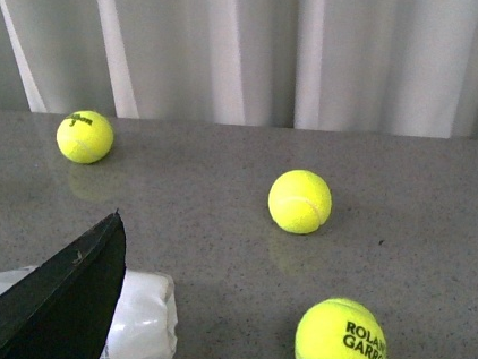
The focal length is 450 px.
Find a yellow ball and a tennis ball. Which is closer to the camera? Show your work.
Yellow ball: at (85, 136), depth ≈ 57.2 cm
Tennis ball: at (340, 338), depth ≈ 30.9 cm
Depths: 30.9 < 57.2
Closer: tennis ball
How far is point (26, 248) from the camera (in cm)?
47.1
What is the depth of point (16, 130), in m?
0.680
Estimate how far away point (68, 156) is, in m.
0.584
